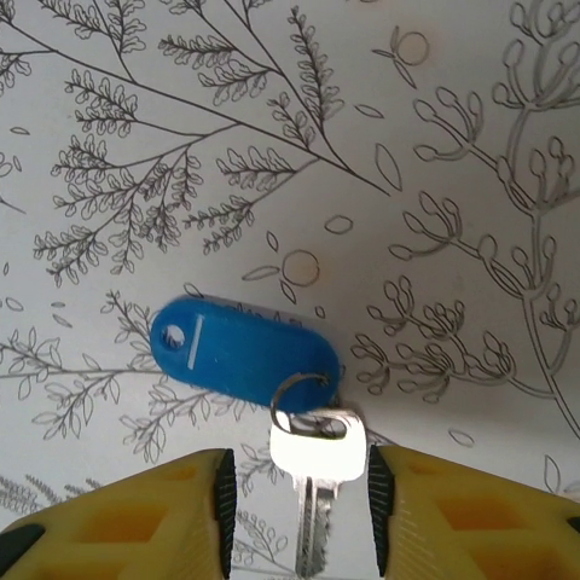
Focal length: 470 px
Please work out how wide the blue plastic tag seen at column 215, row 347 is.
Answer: 2.1 cm
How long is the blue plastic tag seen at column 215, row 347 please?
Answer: 4.9 cm
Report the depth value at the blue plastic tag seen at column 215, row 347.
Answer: 11.8 cm
